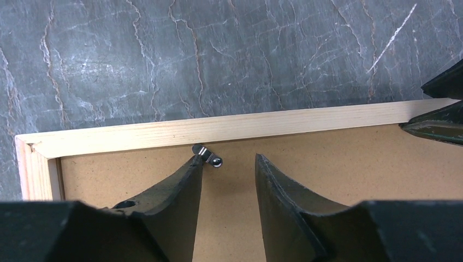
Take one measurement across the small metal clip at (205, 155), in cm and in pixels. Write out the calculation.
Real span ≈ 2.4 cm
Edge pixels: (192, 146), (220, 165)
Span in the image = sqrt((220 - 192)^2 + (165 - 146)^2) = 34 px
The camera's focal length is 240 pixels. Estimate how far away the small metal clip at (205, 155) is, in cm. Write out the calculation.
Depth = focal length * real span / span in the image = 240 * 2.4 / 34 = 16.9 cm
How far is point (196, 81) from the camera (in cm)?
16.3
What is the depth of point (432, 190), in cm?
18.5
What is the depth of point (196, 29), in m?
0.16
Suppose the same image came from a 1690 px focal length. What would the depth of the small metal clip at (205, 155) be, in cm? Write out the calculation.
Depth = focal length * real span / span in the image = 1690 * 2.4 / 34 = 119.3 cm
